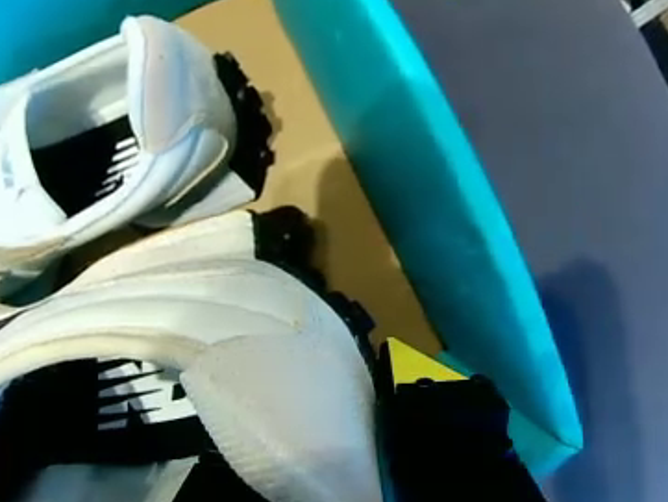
Operator: between the spot at (445, 167) and the spot at (326, 128) which is further from camera
Robot: The spot at (326, 128).
Operator: Depth reading at the spot at (150, 99)?
Robot: Approx. 0.114 m.
Operator: Do you think the spot at (389, 202) or the spot at (193, 86) is closer to the camera?
Robot: The spot at (193, 86).
Operator: Estimate, in the real 3D scene, the distance from the spot at (150, 99) to the spot at (389, 202).
Robot: Approx. 0.120 m.
Operator: I need to know which is nearer the camera, the spot at (624, 391) or the spot at (452, 130).
Robot: The spot at (452, 130).
